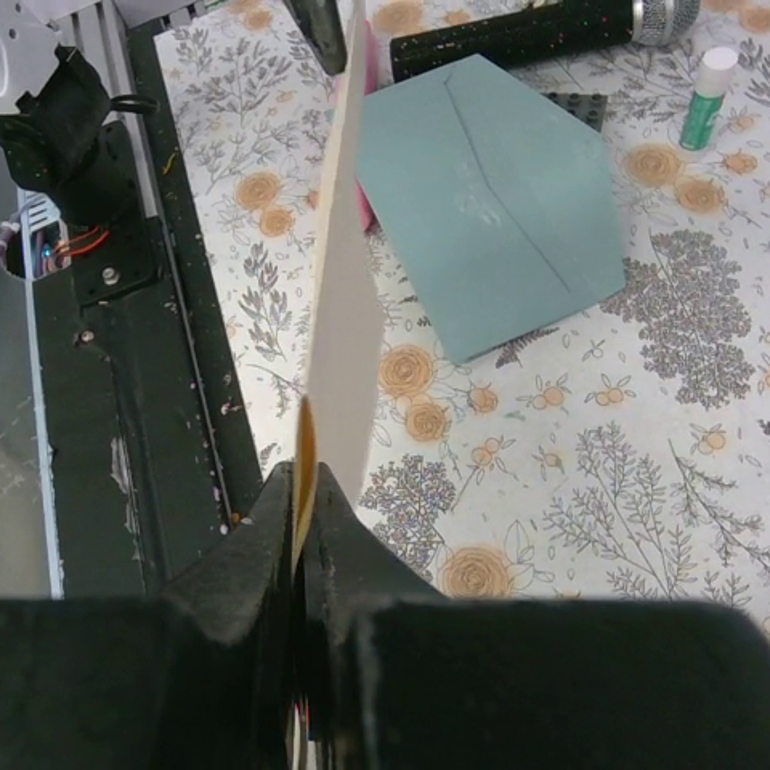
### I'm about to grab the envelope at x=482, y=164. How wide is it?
16.5 cm

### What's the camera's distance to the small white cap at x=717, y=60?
42.4 cm

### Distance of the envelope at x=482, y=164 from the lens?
50.0 cm

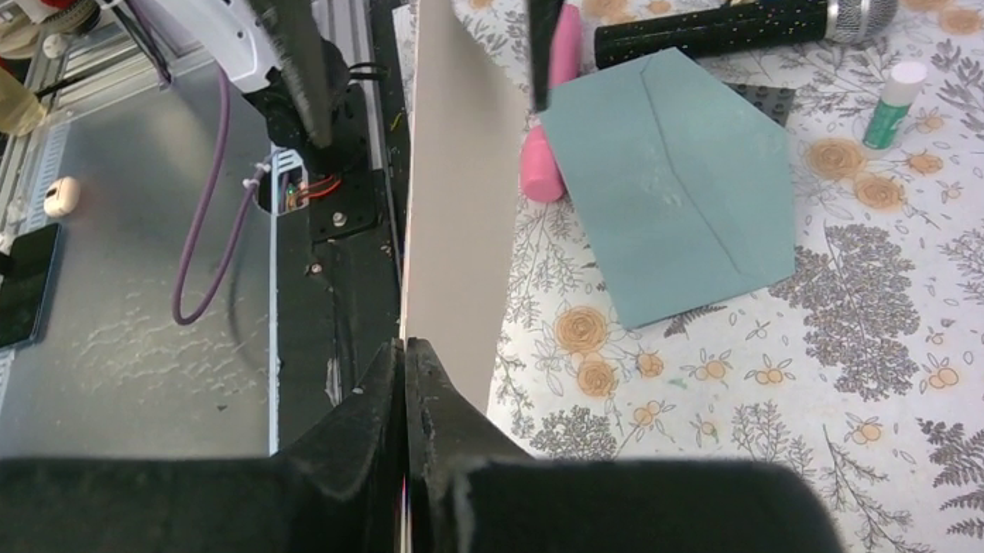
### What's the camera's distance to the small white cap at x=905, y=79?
39.5 cm

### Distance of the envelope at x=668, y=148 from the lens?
49.0 cm

